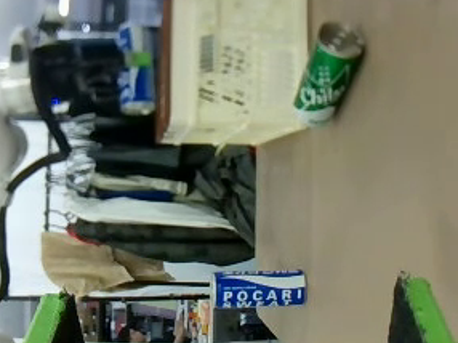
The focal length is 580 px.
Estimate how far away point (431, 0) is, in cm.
46.7
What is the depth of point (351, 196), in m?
0.647
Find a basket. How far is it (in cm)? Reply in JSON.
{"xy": [234, 32], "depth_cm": 81.1}
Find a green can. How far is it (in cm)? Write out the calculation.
Pixel: (337, 55)
Opposite edges: (305, 67), (351, 83)
Size in pixels = sqrt((351 - 305)^2 + (83 - 67)^2) = 49 px
Real size: about 5.4 cm
Distance = focal length * real size / size in pixels = 580 * 5.4 / 49 = 63.9 cm
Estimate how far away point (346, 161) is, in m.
0.667
